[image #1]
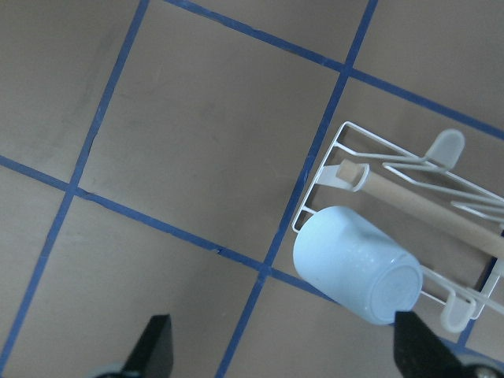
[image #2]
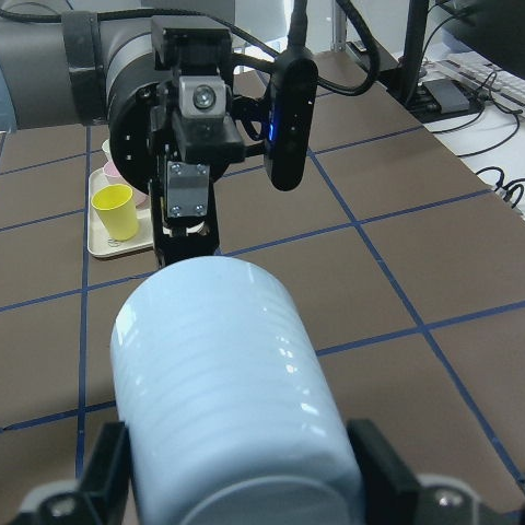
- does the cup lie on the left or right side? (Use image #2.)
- Left.
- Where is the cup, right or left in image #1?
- Right.
